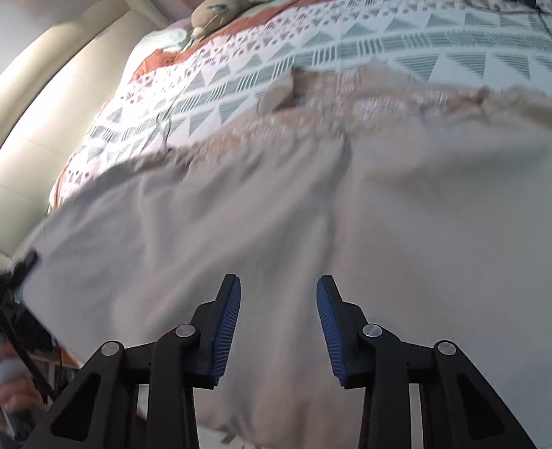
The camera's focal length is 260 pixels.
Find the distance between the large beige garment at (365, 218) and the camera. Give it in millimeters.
approx. 218 millimeters

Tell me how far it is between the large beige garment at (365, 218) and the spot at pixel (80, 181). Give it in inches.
approx. 35.1 inches

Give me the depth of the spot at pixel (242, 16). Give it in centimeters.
approx. 78.2 centimeters

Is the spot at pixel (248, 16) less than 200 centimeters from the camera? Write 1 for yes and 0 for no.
1

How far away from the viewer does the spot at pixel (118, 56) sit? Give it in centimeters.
approx. 109.5 centimeters

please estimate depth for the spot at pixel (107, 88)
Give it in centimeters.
approx. 107.4 centimeters

